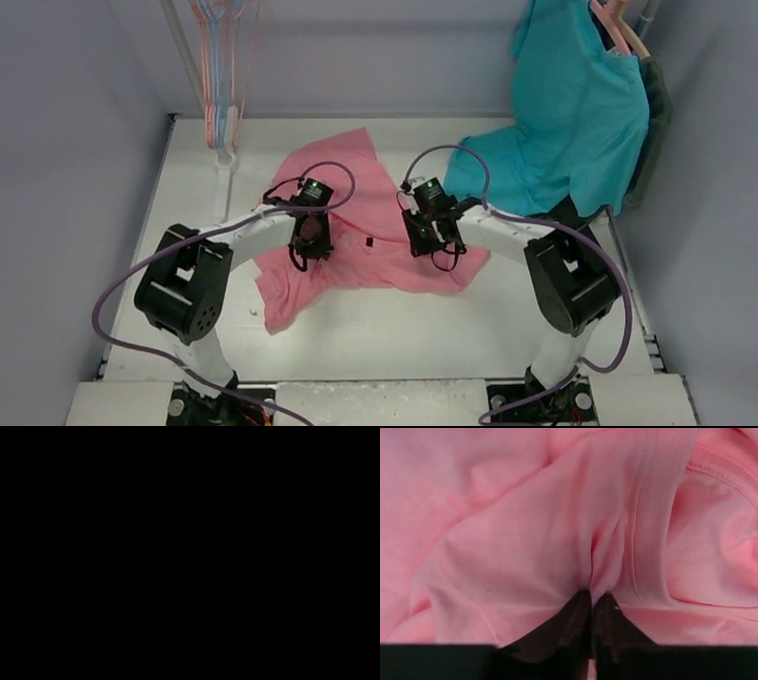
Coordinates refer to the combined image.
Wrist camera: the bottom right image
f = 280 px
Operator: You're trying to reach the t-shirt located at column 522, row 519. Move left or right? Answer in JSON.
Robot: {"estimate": "left"}
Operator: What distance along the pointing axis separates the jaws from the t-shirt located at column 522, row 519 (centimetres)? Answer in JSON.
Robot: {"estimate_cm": 1.2}
